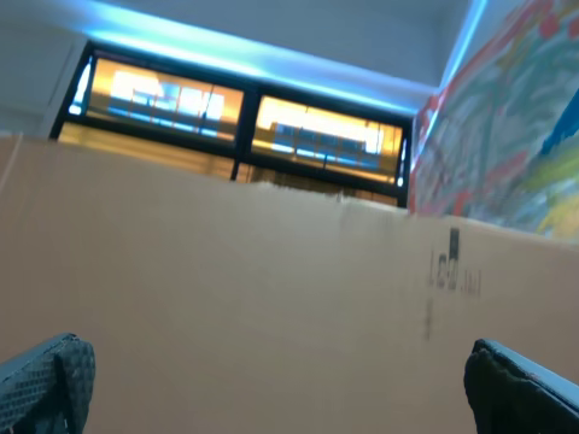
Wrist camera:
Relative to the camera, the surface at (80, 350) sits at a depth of 0.3 ft.
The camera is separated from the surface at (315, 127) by 9.5 ft.
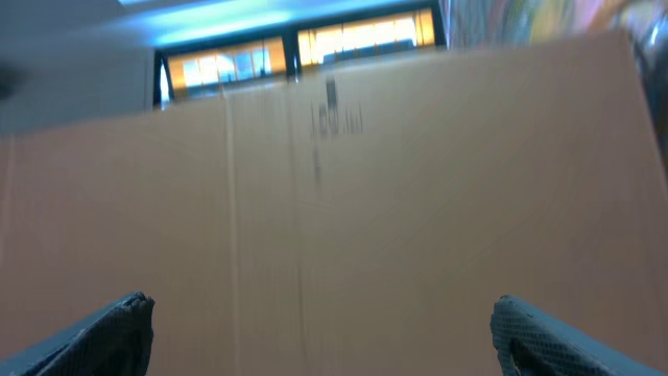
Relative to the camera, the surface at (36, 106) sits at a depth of 9.1 ft.
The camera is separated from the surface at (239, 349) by 2.2 ft.
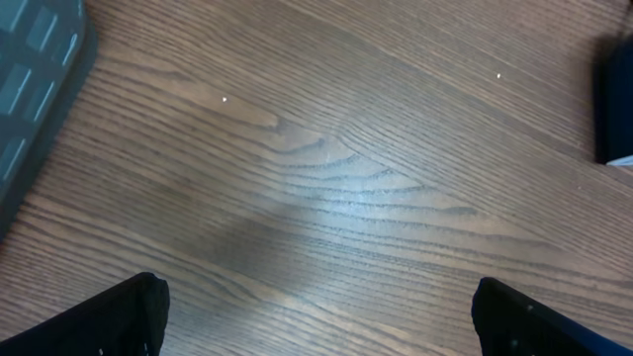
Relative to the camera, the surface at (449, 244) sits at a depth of 0.9 ft.
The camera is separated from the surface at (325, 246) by 0.8 ft.
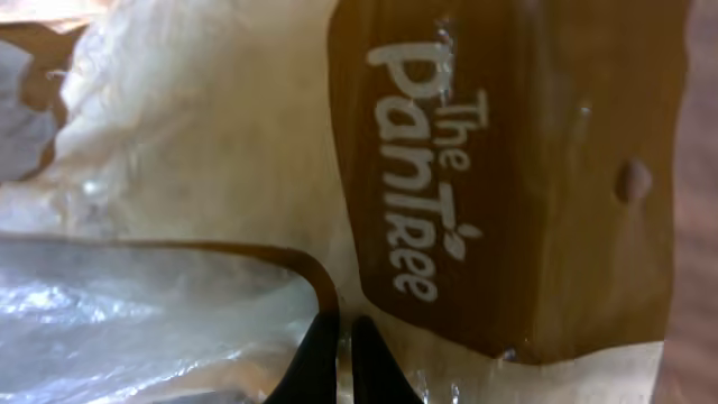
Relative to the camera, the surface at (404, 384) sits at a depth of 0.2 ft.
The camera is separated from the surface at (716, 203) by 0.3 ft.
